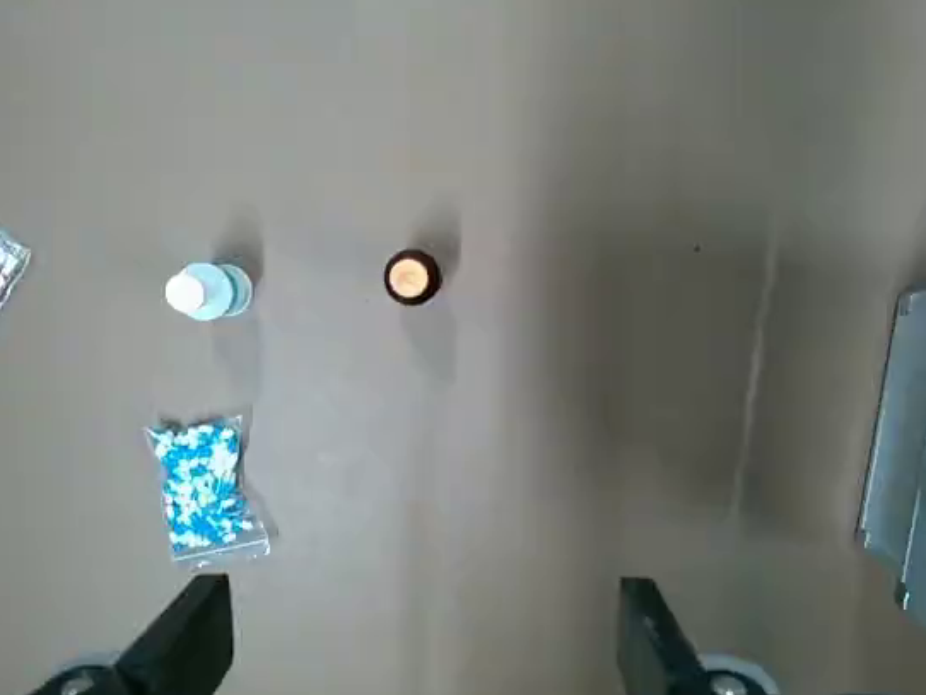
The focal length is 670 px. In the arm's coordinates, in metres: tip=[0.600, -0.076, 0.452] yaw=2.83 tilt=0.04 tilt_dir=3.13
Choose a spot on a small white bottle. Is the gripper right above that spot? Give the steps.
Small white bottle: pixel (205, 291)
Going straight down, the gripper lands at: (446, 370)
Error right in the image ~ -0.183 m
Error up in the image ~ 0.075 m
Image right, in the arm's axes = (cos(yaw), sin(yaw)) = (cos(2.83), sin(2.83)) = (-0.952, 0.307)
Image up, in the arm's axes = (-sin(yaw), cos(yaw)) = (-0.307, -0.952)
Move = error right * image right + error up * image up = -0.183 * (-0.952, 0.307) + 0.075 * (-0.307, -0.952) = (0.151, -0.128) m
New position = tip + move = (0.600, -0.076) + (0.151, -0.128) = (0.751, -0.204) m
Distance to move = sqrt(0.151**2 + (-0.128)**2) = 0.198 m
Lined up (within 0.02 m)? 0.198 >= 0.02, so no
